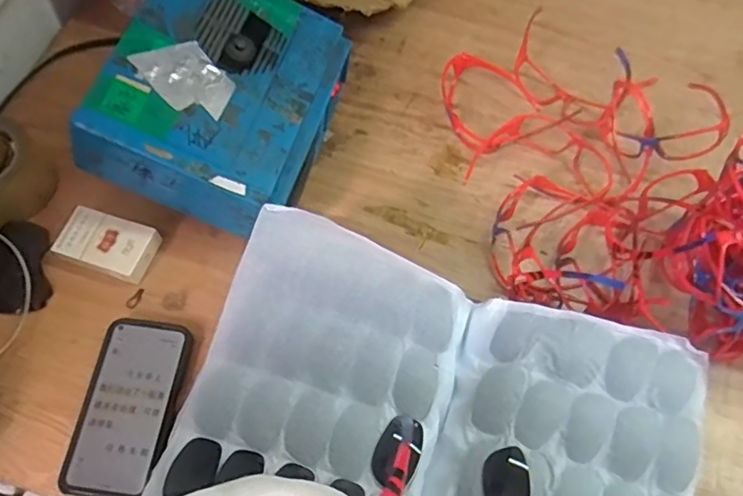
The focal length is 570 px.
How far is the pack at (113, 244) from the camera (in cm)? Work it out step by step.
Opposite edges: (63, 226), (153, 259)
Real size ≈ 9.7 cm
Apparent size = √((153 − 63)² + (259 − 226)²) = 96 px
Depth = focal length × real size ÷ apparent size = 570 × 9.7 ÷ 96 = 57.6 cm
